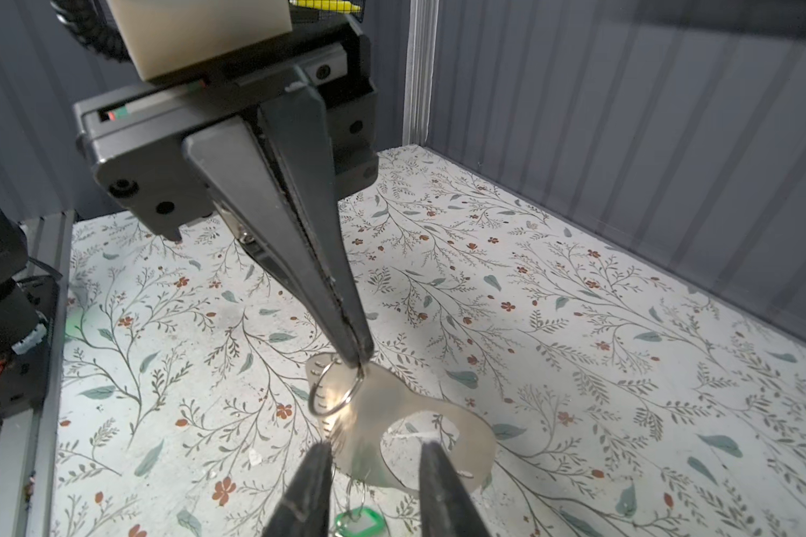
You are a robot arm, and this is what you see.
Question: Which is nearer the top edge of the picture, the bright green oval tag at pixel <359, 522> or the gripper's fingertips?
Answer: The gripper's fingertips.

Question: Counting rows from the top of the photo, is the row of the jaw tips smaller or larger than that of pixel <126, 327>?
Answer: Larger.

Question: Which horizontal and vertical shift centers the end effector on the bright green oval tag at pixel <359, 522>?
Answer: Left 1 cm, down 20 cm.

